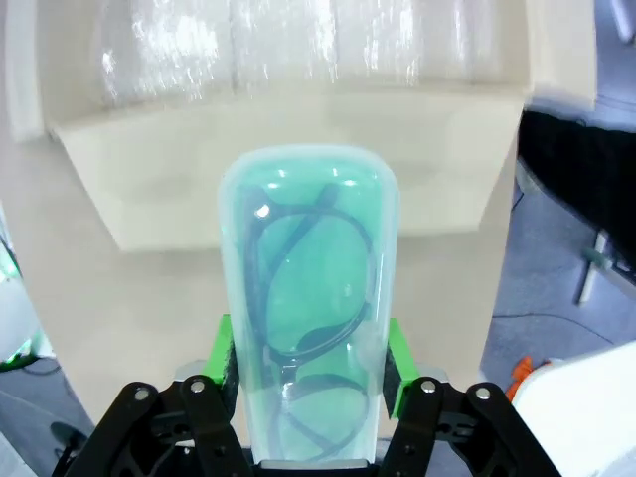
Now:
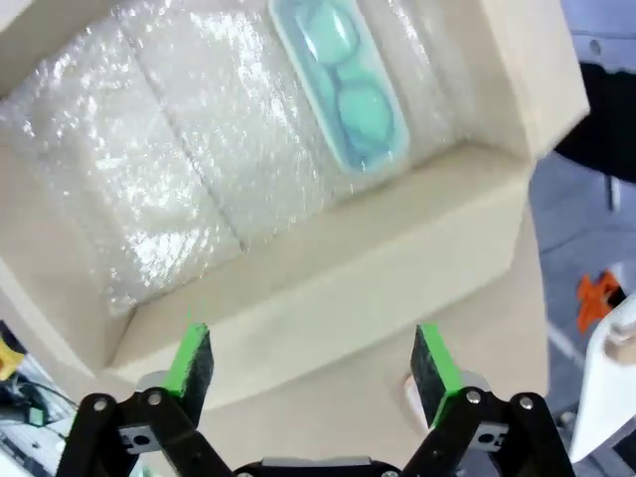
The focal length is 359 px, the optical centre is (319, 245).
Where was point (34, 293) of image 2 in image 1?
[41, 31]
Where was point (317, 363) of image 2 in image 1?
hidden
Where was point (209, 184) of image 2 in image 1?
[233, 25]
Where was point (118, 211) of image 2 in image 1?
[145, 19]
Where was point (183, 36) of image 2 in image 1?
out of view
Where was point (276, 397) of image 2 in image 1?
[193, 274]
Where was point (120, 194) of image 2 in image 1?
[155, 6]
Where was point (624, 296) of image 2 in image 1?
hidden
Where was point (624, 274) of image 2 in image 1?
hidden
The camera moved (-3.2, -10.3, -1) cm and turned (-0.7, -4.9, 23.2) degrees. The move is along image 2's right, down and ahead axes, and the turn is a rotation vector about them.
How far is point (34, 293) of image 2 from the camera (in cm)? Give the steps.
Match in image 1: (41, 31)
Lens distortion: too large to triangulate
Depth ≈ 19.7 cm
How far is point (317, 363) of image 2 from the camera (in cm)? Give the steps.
Match in image 1: hidden, so can't triangulate
Depth ≈ 31.5 cm
